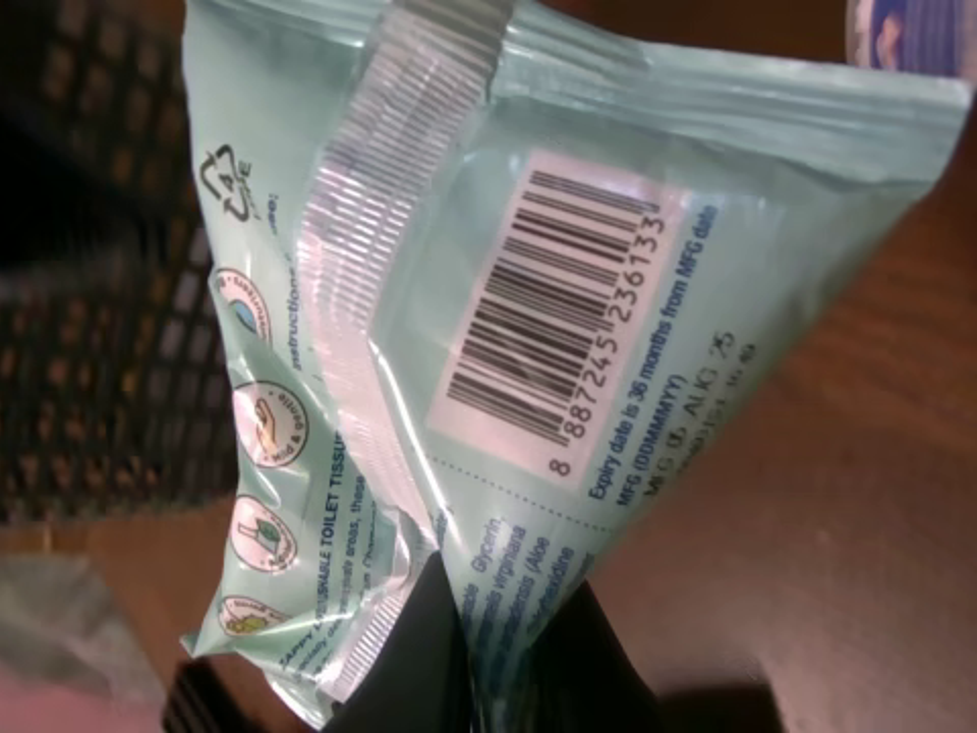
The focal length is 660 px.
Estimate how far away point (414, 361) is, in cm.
7.1
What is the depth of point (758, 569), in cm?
29.6
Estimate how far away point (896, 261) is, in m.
0.281
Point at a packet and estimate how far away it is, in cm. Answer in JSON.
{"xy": [585, 210], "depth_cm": 6.1}
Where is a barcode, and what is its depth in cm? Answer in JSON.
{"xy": [581, 251], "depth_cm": 6.1}
